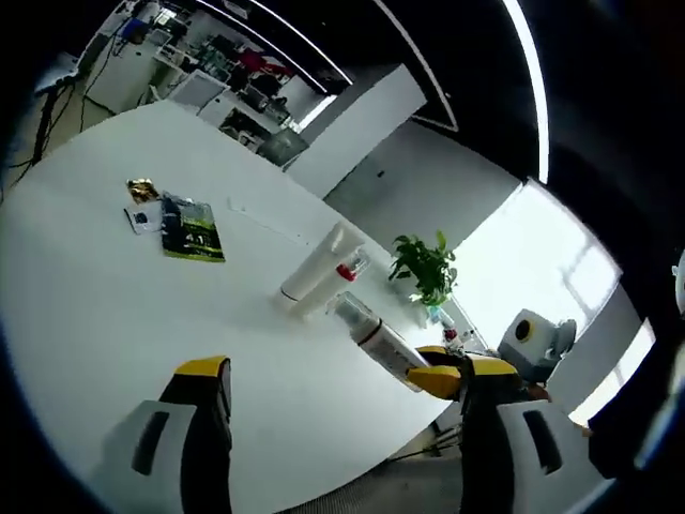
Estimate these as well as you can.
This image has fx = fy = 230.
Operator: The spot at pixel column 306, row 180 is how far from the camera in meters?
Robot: ~2.91 m
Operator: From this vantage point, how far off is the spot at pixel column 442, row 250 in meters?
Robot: ~1.09 m
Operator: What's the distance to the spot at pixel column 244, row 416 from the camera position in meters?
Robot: ~0.19 m
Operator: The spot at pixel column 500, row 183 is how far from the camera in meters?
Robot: ~2.31 m
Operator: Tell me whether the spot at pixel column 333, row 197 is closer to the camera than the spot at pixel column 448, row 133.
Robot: No
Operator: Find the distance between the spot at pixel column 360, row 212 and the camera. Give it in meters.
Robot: ~3.53 m
